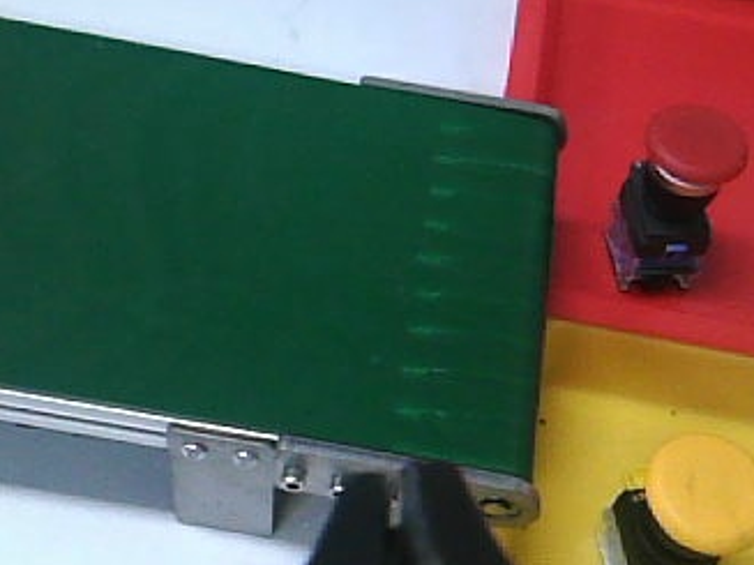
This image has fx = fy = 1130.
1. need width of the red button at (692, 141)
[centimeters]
3.6 cm.
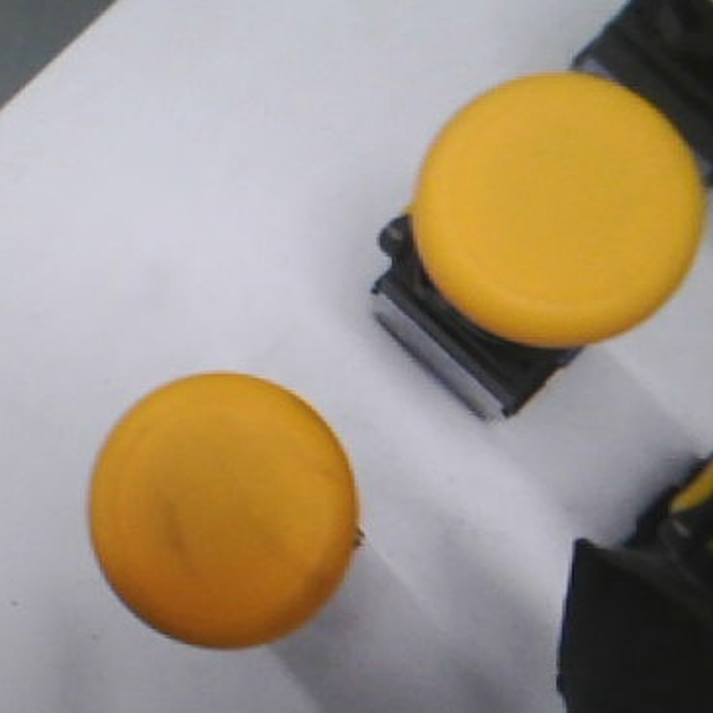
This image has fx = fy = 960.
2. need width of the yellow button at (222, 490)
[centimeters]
3.7 cm.
